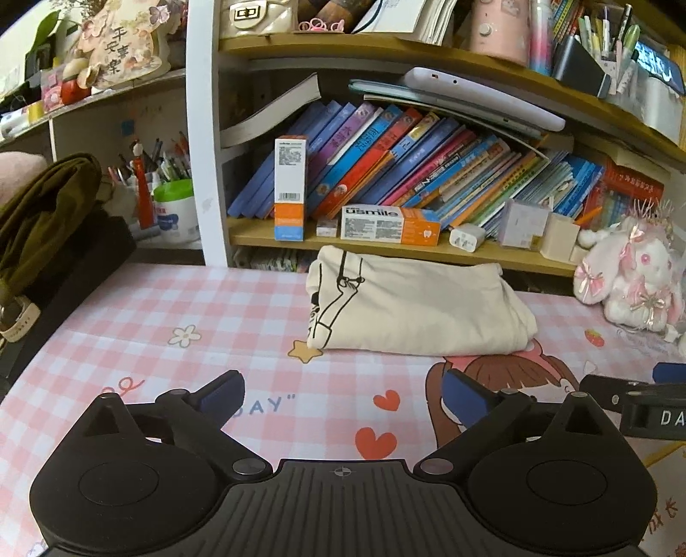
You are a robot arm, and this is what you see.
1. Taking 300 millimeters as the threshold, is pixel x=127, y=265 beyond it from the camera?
yes
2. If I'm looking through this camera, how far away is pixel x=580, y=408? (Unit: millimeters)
about 75 millimeters
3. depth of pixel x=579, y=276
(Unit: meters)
about 0.416 meters
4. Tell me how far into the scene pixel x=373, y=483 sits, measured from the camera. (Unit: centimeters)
about 5.6 centimeters
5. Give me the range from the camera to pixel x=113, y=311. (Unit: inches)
about 13.8 inches
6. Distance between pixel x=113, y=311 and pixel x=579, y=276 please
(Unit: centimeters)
about 69.5 centimeters
